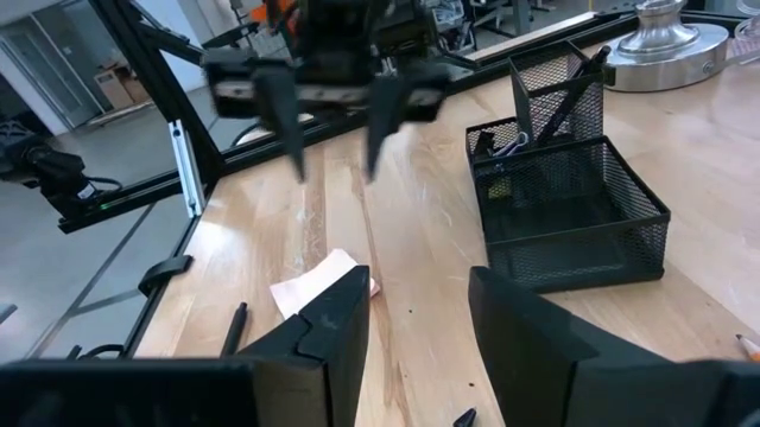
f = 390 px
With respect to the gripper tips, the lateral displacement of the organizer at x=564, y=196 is 14.3 centimetres right.
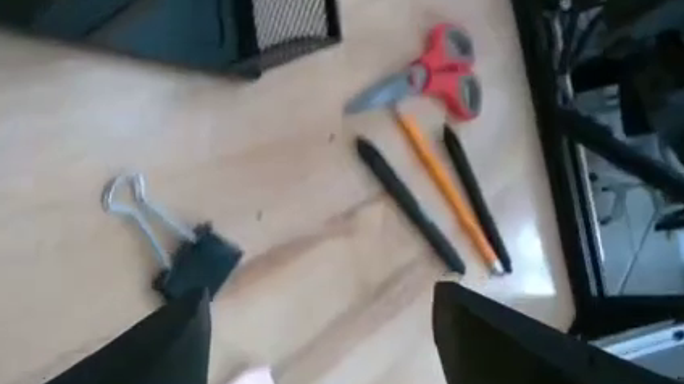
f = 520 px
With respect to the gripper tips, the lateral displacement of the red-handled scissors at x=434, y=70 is 10.3 centimetres right.
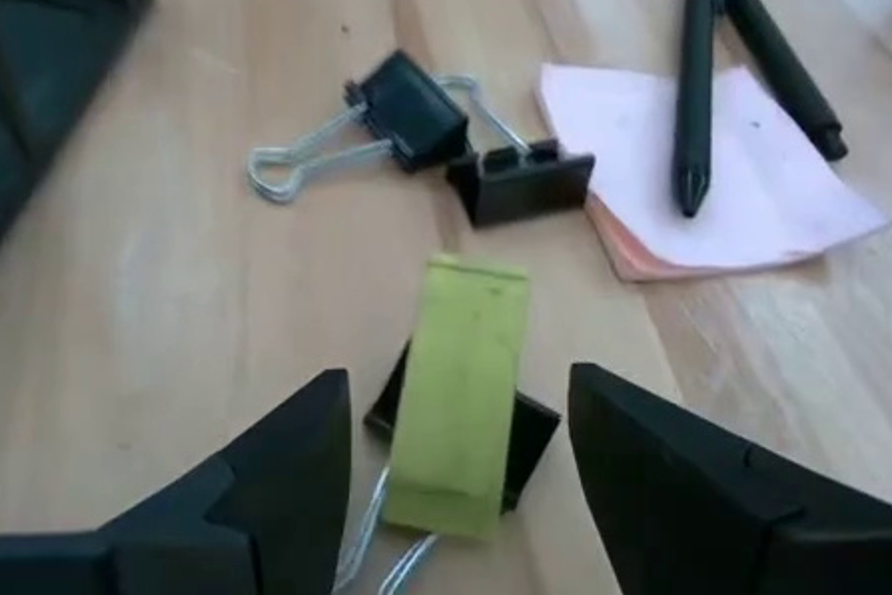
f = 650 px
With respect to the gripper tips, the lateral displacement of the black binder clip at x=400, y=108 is 0.9 centimetres left.
